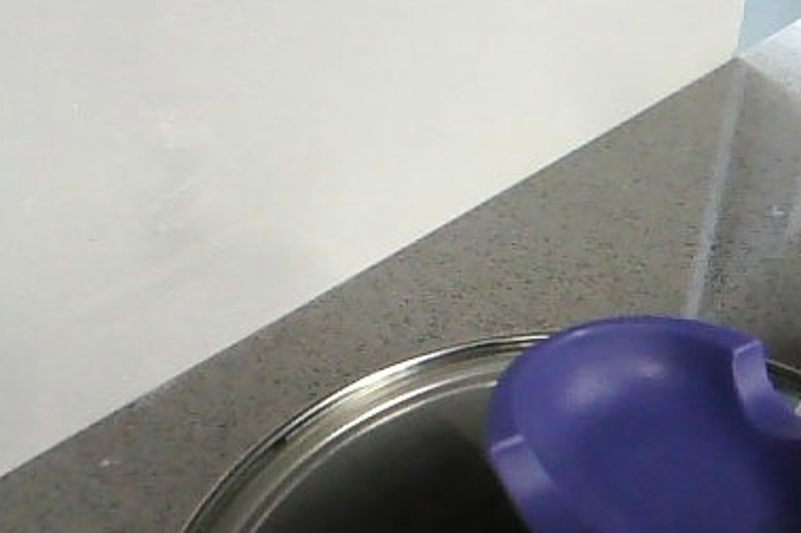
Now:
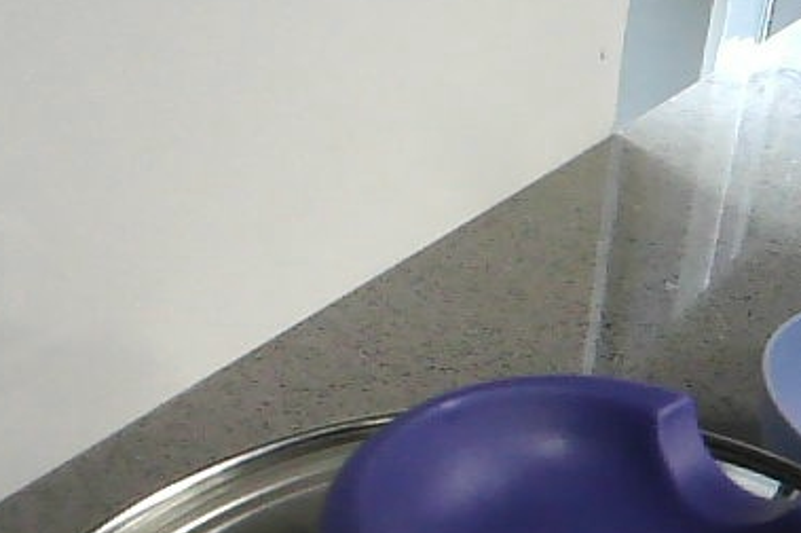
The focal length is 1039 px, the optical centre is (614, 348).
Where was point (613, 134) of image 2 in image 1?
[735, 58]
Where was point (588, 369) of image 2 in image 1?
[693, 287]
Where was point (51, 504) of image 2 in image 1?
[230, 374]
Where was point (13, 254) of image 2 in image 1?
[207, 163]
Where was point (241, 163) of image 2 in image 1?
[393, 86]
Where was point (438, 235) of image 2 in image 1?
[562, 154]
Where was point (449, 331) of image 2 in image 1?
[566, 244]
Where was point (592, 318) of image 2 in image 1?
[699, 239]
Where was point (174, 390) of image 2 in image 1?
[329, 284]
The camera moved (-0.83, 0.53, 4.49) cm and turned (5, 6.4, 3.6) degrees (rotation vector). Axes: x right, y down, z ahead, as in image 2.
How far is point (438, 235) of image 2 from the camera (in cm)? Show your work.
In image 1: (562, 154)
Lens distortion: small
With the camera's turn undone = (562, 154) rotated by (-5, -6.4, -3.6) degrees = (437, 252)
Disparity in y = 252 - 235 = 17 px
Pixels from centre = 252 - 348 = -96 px
Depth = (focal length * move down - pixels from centre * move ahead) / disparity = (1039 * 0.53 - (-96) * 4.49) / 17 = (550.67 - (-431.04)) / 17 = 981.71 / 17 = 57.7 cm
